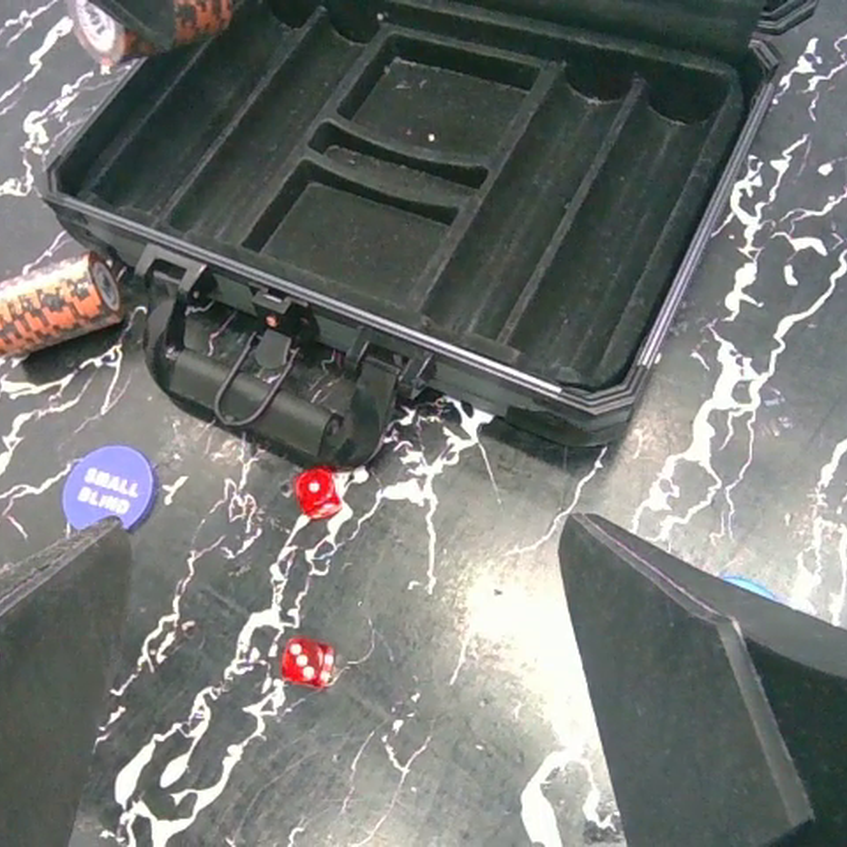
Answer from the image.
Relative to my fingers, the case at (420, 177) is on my right.
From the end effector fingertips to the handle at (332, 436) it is 19.8 cm.
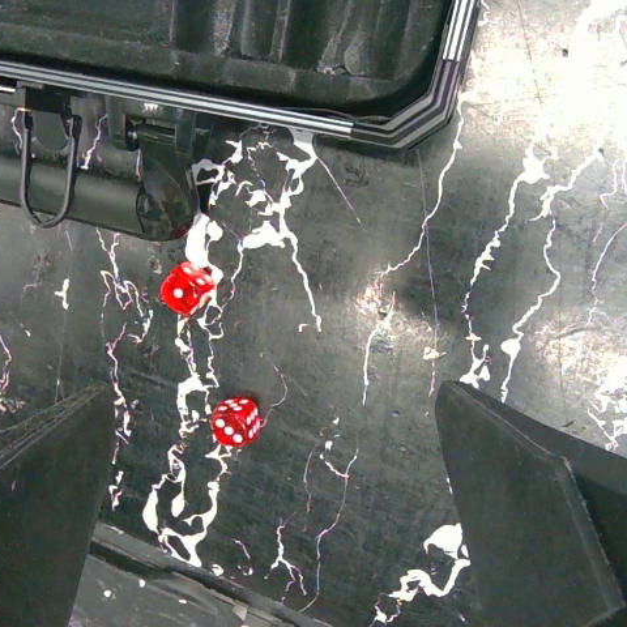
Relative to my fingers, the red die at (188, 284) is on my left.
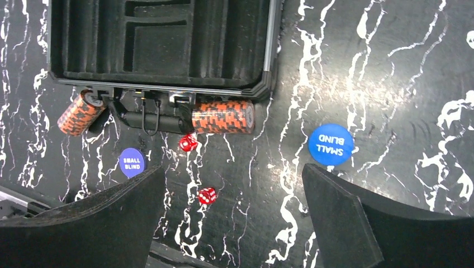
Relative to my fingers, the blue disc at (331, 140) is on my right.
